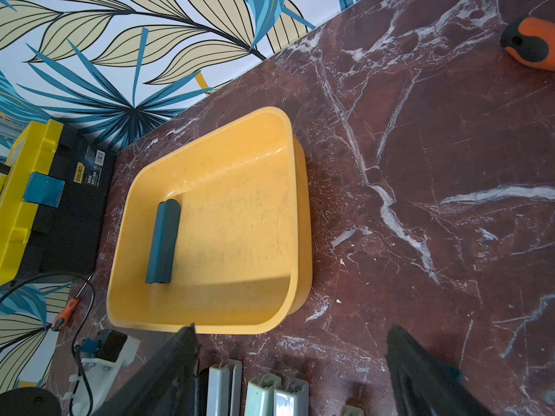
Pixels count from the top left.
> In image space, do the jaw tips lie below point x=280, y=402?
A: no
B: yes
A
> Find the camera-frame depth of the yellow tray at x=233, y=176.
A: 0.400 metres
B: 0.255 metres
A
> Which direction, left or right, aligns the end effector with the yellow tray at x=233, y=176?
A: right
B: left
B
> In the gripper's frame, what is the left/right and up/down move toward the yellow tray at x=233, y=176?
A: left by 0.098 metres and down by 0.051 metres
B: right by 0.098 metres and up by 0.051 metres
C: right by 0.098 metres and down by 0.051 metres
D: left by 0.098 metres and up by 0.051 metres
A
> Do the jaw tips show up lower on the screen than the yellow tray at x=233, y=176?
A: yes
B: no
A
